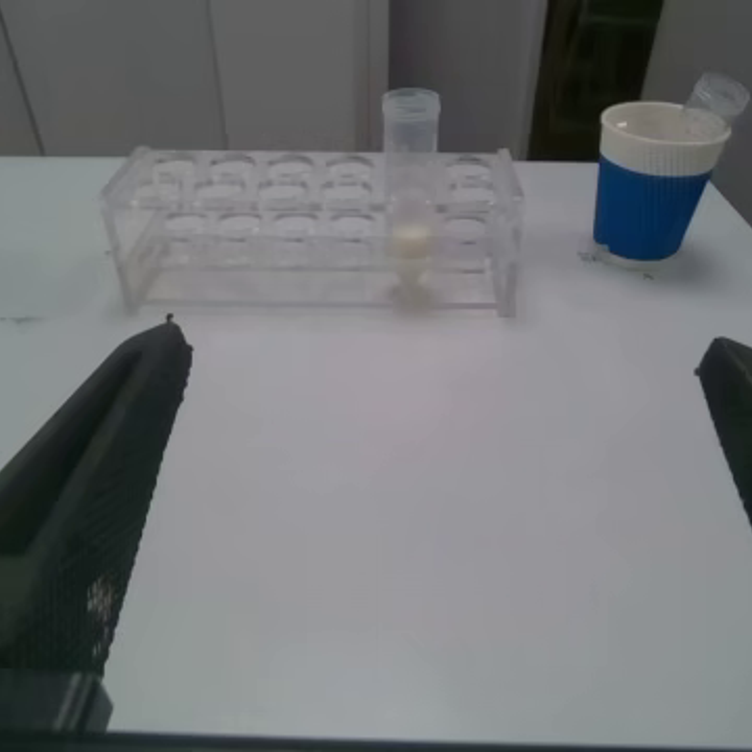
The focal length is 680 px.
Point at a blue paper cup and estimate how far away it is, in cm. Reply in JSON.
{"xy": [646, 222], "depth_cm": 43.2}
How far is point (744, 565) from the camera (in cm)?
27.6
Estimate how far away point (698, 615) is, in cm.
25.9
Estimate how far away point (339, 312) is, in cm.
41.2
